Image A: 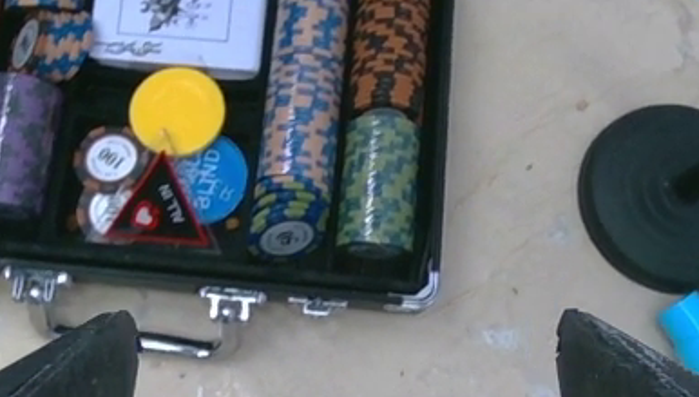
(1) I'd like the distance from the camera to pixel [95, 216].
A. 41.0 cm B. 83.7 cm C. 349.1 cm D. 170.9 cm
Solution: A. 41.0 cm
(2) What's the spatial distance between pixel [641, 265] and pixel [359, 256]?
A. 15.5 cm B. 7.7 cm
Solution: A. 15.5 cm
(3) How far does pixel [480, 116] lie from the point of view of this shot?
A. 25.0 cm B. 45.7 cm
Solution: B. 45.7 cm
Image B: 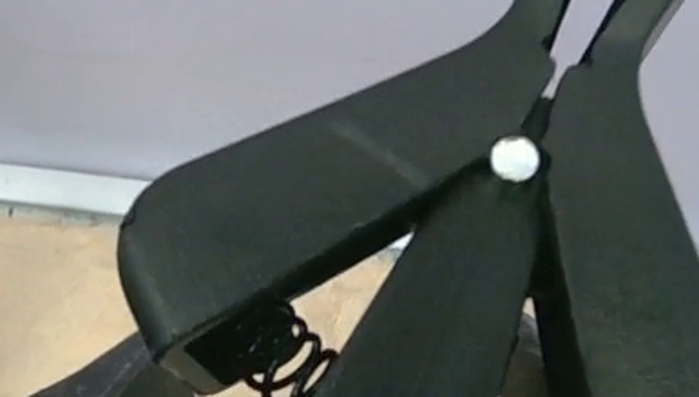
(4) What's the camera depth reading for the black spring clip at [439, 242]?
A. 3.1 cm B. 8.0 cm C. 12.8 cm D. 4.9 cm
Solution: B. 8.0 cm
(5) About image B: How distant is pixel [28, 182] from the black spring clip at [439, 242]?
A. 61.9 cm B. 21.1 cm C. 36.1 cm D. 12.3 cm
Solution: C. 36.1 cm
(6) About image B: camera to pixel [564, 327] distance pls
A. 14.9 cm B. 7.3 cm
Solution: B. 7.3 cm
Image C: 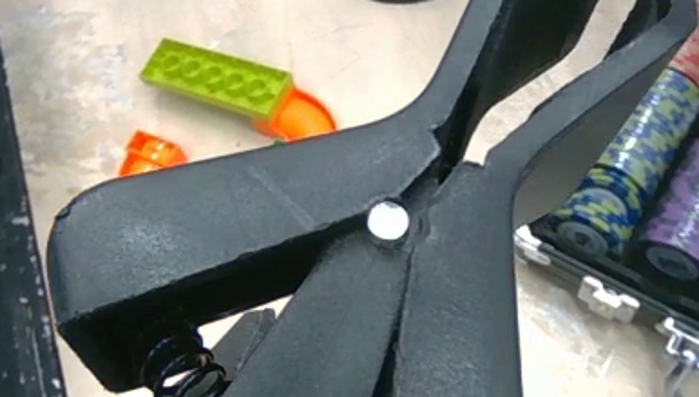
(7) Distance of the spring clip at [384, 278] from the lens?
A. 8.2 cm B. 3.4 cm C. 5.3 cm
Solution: A. 8.2 cm
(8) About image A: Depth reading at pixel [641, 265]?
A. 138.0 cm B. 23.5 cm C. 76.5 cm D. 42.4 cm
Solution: D. 42.4 cm
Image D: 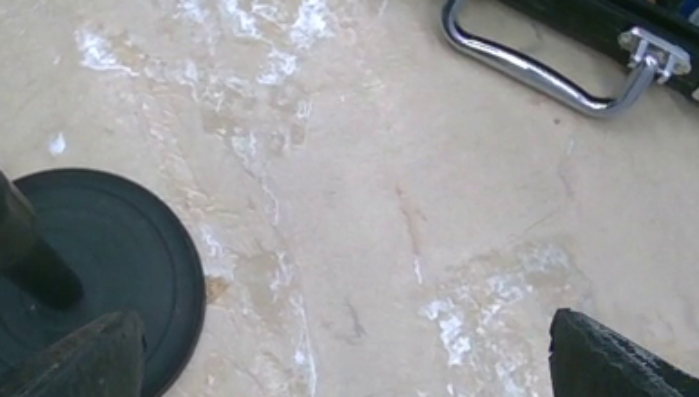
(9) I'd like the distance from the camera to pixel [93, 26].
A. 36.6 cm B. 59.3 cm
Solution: A. 36.6 cm
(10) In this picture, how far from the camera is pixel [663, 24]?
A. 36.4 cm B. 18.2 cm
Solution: A. 36.4 cm
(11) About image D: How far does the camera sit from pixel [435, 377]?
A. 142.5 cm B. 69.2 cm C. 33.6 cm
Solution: C. 33.6 cm
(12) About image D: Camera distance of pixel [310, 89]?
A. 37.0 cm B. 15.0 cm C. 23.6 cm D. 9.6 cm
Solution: A. 37.0 cm
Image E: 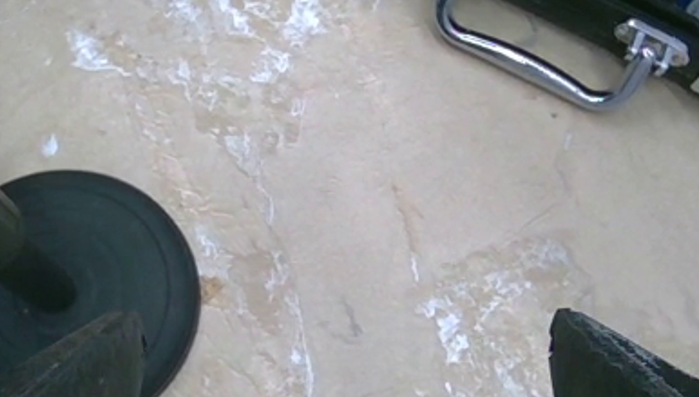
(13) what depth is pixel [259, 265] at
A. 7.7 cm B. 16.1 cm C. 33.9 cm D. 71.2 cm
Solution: C. 33.9 cm
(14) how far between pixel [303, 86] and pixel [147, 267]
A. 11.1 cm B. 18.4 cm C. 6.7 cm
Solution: A. 11.1 cm
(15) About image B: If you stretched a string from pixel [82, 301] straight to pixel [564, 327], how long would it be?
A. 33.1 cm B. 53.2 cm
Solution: A. 33.1 cm
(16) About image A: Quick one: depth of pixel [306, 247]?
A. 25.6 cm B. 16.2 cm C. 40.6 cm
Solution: C. 40.6 cm
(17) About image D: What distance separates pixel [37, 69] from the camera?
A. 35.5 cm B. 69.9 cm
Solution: A. 35.5 cm
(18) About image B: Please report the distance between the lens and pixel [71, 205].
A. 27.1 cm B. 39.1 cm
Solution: B. 39.1 cm
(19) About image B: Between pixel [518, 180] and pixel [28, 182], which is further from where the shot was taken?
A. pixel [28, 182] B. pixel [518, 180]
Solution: A. pixel [28, 182]
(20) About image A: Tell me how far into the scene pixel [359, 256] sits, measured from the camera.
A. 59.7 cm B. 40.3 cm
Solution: B. 40.3 cm
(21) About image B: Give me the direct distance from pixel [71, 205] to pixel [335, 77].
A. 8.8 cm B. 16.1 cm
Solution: B. 16.1 cm
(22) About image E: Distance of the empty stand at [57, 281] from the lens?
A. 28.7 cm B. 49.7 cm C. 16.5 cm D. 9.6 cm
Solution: A. 28.7 cm
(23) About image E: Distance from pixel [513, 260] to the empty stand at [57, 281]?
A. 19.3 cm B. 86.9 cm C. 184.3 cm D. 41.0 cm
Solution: A. 19.3 cm
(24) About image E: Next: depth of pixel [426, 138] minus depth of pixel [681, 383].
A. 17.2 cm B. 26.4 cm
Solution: B. 26.4 cm
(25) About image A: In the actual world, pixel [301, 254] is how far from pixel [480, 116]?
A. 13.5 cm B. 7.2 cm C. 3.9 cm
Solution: A. 13.5 cm
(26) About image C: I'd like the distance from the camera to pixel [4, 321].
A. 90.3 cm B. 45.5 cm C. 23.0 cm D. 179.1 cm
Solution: B. 45.5 cm
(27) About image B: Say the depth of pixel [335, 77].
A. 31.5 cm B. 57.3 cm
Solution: A. 31.5 cm
